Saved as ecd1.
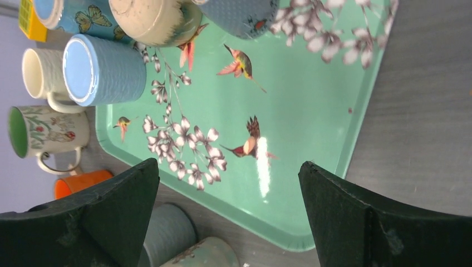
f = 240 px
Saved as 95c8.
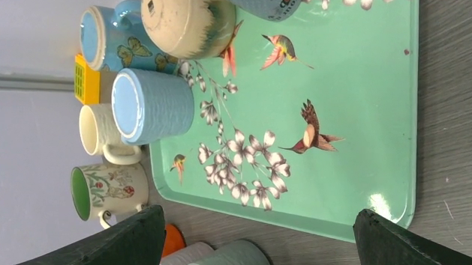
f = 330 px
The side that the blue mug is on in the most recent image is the left.
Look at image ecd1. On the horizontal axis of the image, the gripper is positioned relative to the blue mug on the right.
